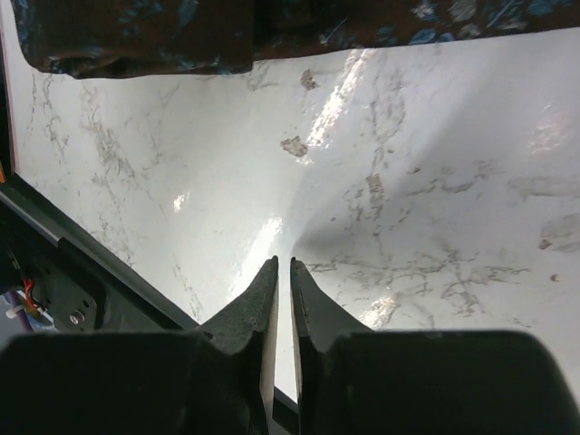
camera range to pixel column 461, row 356:
32 mm
pixel column 565, row 314 vs pixel column 72, row 193 closest:
Pixel column 565, row 314
which farther pixel column 200, row 35 vs pixel column 253, row 91:
Pixel column 253, row 91
direct distance pixel column 200, row 35–pixel column 72, row 193:
179 mm
